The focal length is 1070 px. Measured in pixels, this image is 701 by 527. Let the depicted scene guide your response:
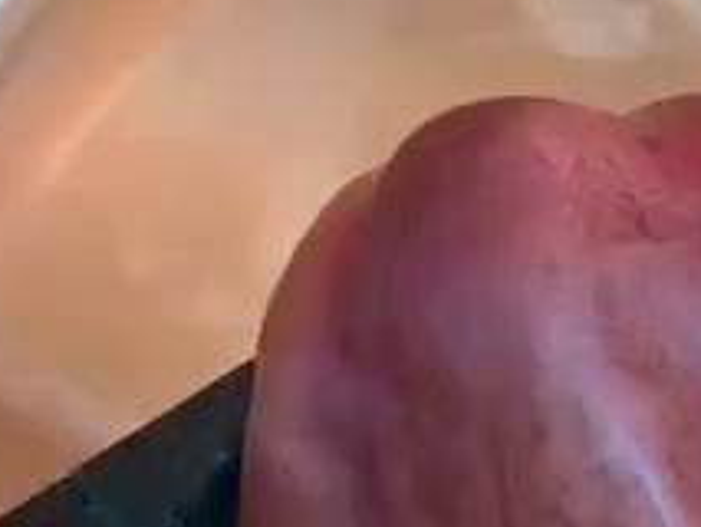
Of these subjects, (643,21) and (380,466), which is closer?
(380,466)

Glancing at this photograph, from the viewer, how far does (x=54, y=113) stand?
0.600 ft

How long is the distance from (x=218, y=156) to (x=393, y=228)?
105 millimetres

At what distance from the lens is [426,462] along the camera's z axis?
7.0 centimetres

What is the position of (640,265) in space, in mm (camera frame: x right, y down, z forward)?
(20, 0, 72)

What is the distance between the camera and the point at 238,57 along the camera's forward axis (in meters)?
0.170

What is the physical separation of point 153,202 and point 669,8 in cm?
9.1

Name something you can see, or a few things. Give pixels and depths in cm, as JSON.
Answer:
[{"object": "red fruit", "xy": [610, 469], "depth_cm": 6.5}]

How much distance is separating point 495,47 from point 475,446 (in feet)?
0.355

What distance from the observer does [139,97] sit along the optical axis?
0.581 feet

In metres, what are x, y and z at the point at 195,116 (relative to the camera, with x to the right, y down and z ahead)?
(-0.024, -0.024, 0.178)

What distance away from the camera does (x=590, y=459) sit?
0.216ft

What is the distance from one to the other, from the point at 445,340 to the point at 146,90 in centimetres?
11.6

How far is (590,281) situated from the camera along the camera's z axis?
7.1 centimetres

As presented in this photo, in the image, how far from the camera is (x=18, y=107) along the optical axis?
184mm

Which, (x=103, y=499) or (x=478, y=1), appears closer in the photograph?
(x=103, y=499)

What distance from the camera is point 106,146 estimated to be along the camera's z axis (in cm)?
18.3
